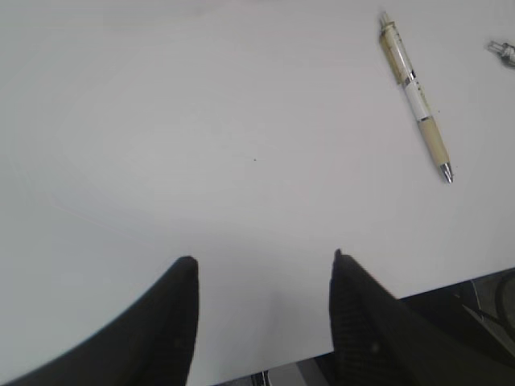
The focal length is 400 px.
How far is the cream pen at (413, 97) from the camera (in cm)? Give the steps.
Real span ~ 14.7 cm
Edges: (380, 17), (449, 183)
Apparent span = sqrt((449 - 380)**2 + (183 - 17)**2) = 180 px
Depth = focal length * real span / apparent span = 400 * 14.7 / 180 = 32.7 cm
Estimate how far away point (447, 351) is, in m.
0.071
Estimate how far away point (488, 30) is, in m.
0.339
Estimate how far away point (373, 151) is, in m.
0.321
